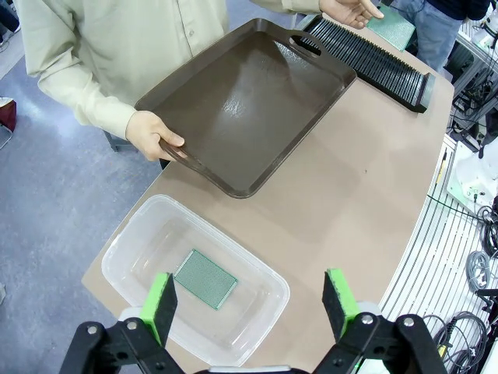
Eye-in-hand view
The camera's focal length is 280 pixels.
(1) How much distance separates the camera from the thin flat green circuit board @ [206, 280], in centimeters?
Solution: 56.7 centimeters.
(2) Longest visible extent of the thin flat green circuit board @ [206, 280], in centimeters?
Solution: 11.7 centimeters.
